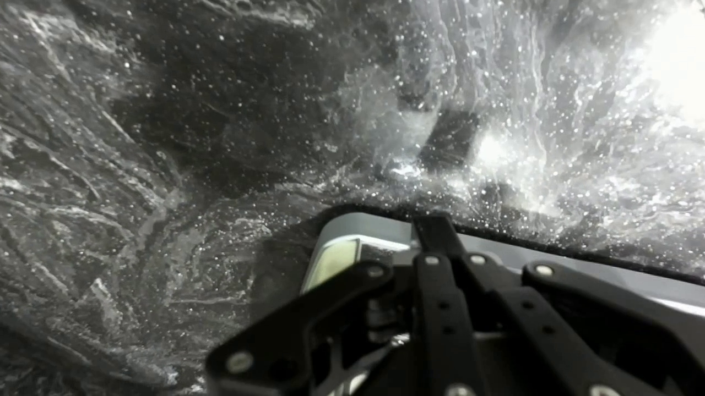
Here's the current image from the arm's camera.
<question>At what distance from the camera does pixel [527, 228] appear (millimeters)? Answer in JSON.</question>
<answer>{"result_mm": 242}</answer>
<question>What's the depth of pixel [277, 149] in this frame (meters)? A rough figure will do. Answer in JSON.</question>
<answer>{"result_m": 0.22}</answer>
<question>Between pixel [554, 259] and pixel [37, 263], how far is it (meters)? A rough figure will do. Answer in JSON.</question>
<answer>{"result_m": 0.37}</answer>
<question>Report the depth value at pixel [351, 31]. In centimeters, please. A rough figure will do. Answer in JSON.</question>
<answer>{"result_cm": 18}</answer>
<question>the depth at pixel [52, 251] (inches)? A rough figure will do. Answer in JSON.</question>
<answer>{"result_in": 12}</answer>
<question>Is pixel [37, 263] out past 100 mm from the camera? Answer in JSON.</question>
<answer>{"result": true}</answer>
